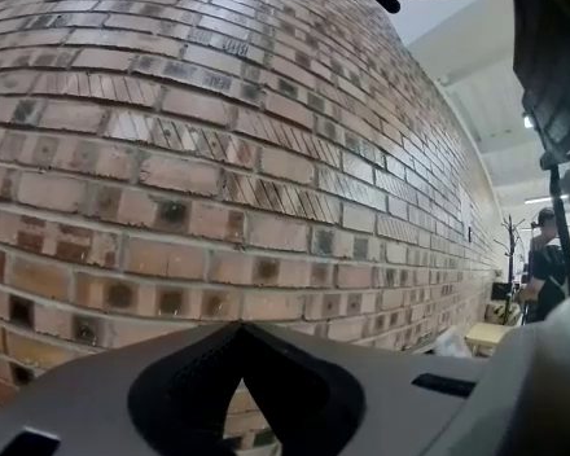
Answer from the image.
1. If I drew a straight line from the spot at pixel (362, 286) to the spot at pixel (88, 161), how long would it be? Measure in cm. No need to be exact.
55 cm
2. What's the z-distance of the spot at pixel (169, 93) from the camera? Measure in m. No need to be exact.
0.24 m
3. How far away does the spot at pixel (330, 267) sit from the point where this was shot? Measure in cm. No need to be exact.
38 cm
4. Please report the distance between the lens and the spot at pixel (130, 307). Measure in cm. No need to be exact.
20 cm
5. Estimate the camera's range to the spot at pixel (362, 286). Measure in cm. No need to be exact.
43 cm
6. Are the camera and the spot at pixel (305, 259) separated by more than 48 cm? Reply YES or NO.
NO
